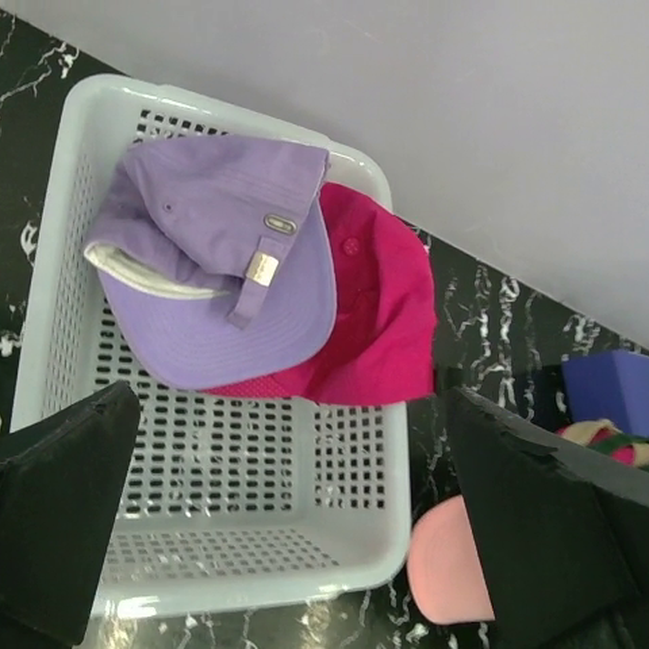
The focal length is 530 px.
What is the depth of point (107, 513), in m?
0.123
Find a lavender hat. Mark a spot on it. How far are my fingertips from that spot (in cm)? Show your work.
Where the fingertips would meet: at (294, 398), depth ≈ 14.9 cm
Lavender hat: at (207, 244), depth ≈ 37.8 cm
Ahead = object depth - fingertip depth = 37.8 - 14.9 = 22.9 cm
Right of the fingertips ≈ -6.5 cm
Down from the fingertips ≈ -8.0 cm
Total distance = √(ahead² + right² + down²) = √(22.9² + (-6.5)² + (-8.0)²) = 25.1 cm
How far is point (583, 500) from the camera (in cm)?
8.0
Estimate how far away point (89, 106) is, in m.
0.358
